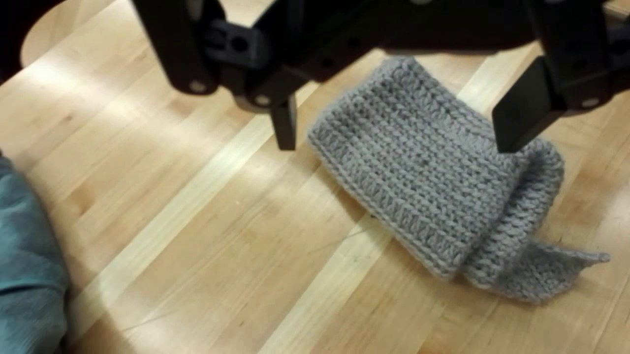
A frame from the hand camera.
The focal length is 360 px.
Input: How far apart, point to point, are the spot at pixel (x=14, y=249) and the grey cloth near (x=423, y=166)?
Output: 25.3 cm
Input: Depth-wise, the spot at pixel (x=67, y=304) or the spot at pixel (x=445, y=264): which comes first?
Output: The spot at pixel (x=445, y=264)
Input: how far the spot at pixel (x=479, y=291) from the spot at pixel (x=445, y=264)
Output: 3.9 cm
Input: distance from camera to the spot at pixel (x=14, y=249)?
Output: 21.9 cm
